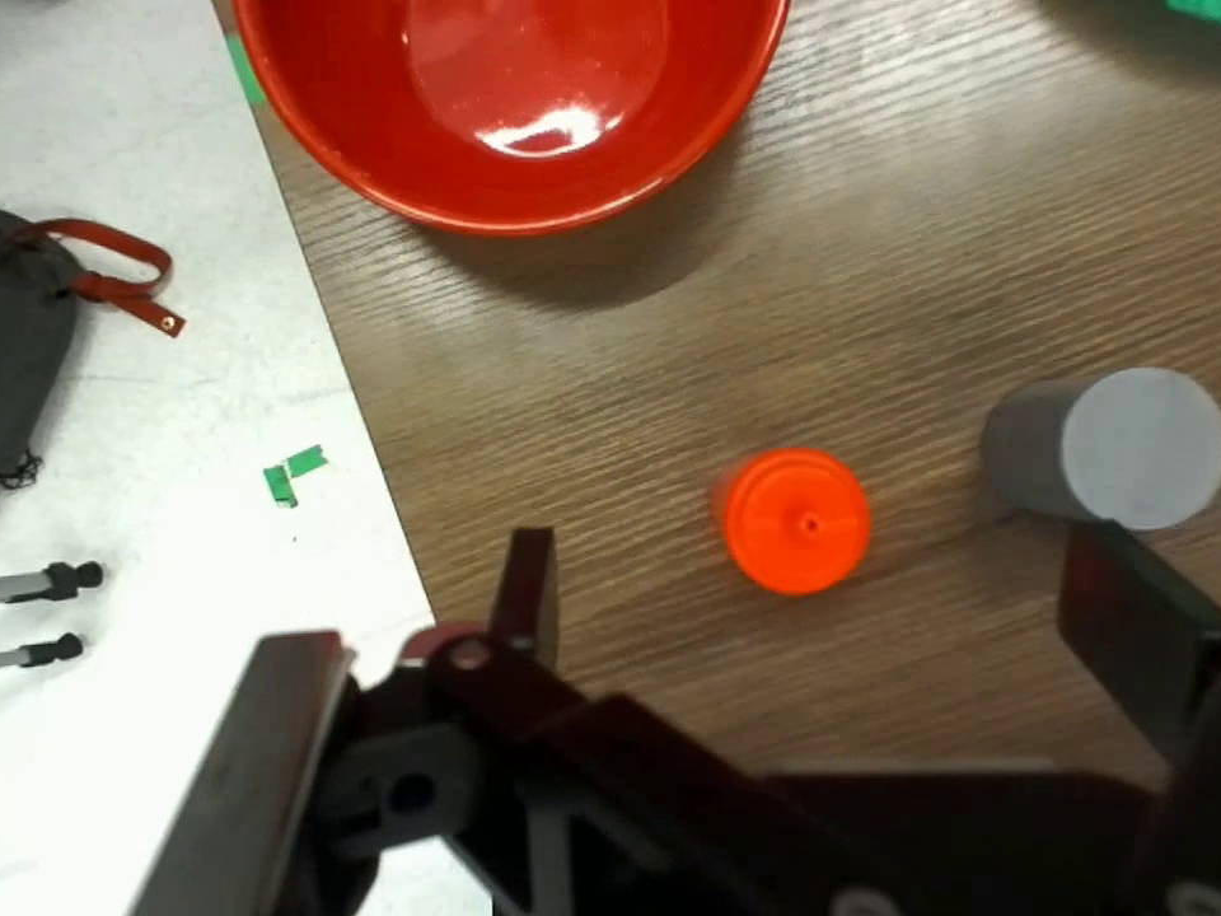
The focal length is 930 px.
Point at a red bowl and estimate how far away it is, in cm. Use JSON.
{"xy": [508, 116], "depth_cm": 31.3}
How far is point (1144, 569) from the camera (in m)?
0.139
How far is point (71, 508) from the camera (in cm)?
102.6
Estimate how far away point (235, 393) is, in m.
1.017
